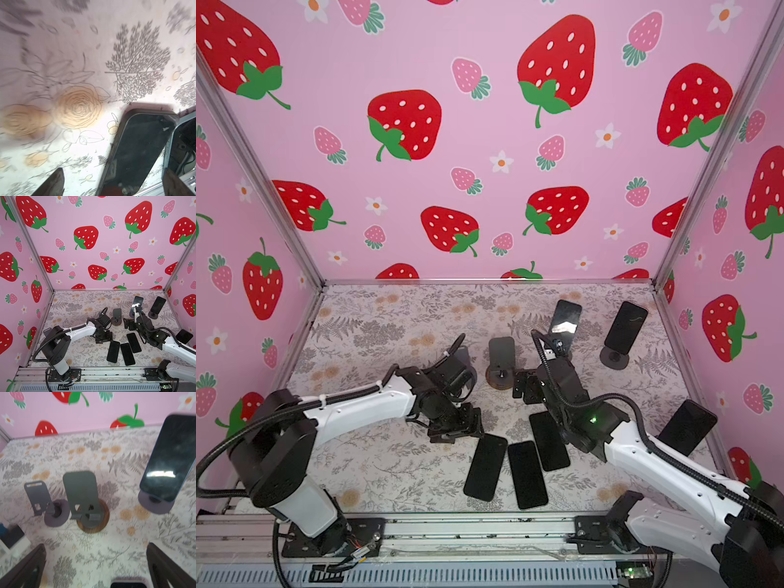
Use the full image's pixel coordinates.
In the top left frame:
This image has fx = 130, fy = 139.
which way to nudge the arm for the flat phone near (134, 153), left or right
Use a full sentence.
Aligning the TCP with the flat phone near (134, 153) requires a shift to the right.

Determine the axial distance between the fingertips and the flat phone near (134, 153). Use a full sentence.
Projected onto the approach axis, the distance from the fingertips to the flat phone near (134, 153) comes to 0.046 m.

